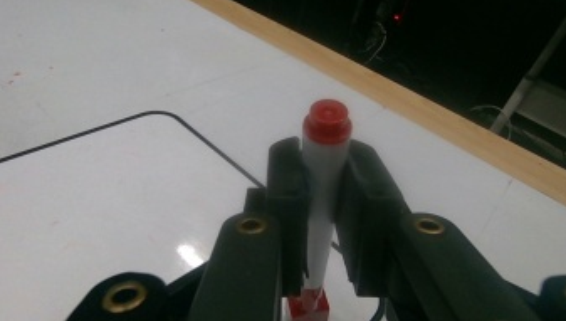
camera-nearest of pixel (355,2) and pixel (27,116) - pixel (27,116)
straight-line distance pixel (447,279) to pixel (355,2) - 64 inches
pixel (314,27) to pixel (318,130) straight line - 58 inches
pixel (452,210) camera range - 10 inches
pixel (318,130) camera range - 3 inches
